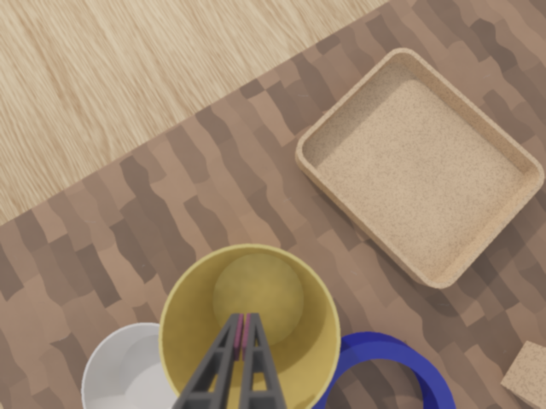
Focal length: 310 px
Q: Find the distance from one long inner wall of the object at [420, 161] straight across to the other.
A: ~118 mm
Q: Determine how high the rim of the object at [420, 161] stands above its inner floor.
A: ~14 mm
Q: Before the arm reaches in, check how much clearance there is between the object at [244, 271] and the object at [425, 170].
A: ~57 mm
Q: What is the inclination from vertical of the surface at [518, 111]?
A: ~90°
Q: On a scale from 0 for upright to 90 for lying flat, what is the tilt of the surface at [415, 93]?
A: ~90°
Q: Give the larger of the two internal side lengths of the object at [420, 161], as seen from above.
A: ~143 mm
